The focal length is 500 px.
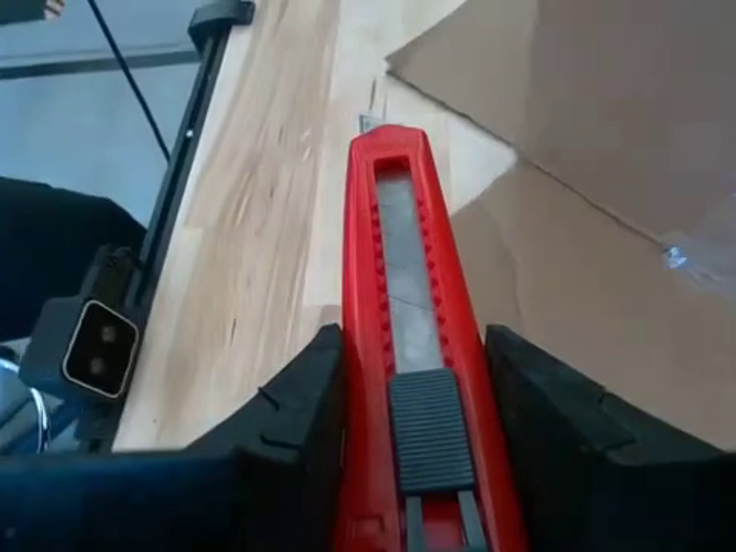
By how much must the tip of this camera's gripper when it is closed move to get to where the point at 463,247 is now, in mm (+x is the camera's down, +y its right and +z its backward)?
(-35, 44, -180)

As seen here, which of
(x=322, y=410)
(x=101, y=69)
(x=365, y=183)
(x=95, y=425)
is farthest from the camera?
(x=101, y=69)

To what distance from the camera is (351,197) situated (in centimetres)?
13.0

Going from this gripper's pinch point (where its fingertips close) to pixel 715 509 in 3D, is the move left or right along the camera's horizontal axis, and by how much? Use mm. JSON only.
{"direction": "right", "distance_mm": 19}

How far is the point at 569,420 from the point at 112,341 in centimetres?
25.8

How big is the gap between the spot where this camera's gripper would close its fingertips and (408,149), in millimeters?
61

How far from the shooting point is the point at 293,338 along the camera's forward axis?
0.911 feet

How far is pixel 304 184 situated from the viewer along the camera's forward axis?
0.331m

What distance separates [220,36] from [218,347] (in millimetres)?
285

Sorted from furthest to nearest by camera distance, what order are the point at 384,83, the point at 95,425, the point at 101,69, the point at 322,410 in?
the point at 101,69
the point at 384,83
the point at 95,425
the point at 322,410

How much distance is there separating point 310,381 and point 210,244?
0.849 ft

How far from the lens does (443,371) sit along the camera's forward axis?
0.091m

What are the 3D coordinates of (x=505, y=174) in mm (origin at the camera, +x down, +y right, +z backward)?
(-64, 86, -309)

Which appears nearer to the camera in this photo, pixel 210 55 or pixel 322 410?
pixel 322 410

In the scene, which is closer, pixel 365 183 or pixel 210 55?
pixel 365 183

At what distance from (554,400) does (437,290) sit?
4.0 centimetres

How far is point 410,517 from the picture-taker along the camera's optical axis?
76 mm

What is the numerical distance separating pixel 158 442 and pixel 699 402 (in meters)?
0.269

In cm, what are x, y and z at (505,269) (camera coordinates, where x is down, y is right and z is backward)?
(-0.4, 7.7, -27.8)

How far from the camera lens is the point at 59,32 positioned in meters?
1.799

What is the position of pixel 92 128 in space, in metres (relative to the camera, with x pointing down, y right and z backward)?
(-0.455, -0.846, -1.529)

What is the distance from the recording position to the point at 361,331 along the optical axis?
10.1 centimetres

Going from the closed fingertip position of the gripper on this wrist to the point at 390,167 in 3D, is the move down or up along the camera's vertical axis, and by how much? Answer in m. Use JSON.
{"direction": "up", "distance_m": 0.049}

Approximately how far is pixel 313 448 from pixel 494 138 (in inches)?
11.71

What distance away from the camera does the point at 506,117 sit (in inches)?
13.00

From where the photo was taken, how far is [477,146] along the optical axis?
324 millimetres

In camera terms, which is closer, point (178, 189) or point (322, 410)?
point (322, 410)
